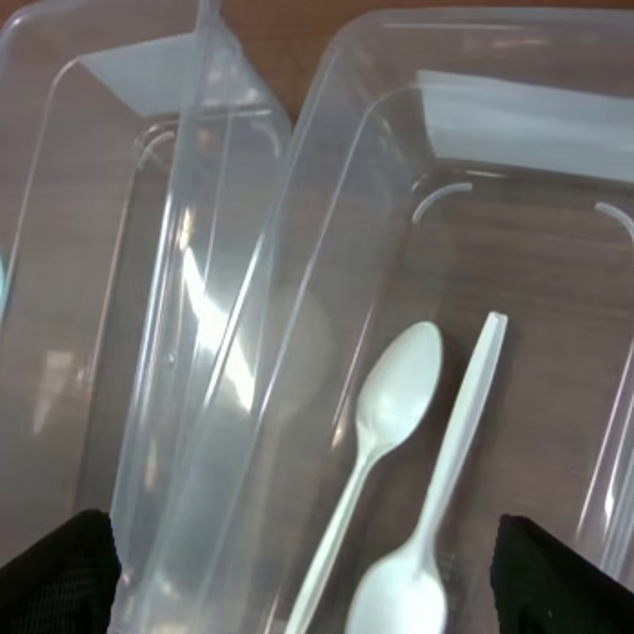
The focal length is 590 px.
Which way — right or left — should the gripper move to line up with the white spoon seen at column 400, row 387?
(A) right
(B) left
(A)
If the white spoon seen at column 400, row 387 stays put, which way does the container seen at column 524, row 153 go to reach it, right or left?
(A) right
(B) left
(B)
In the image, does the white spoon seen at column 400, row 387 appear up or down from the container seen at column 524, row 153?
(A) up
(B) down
(B)
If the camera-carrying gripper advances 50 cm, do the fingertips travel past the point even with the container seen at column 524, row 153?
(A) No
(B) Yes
(B)
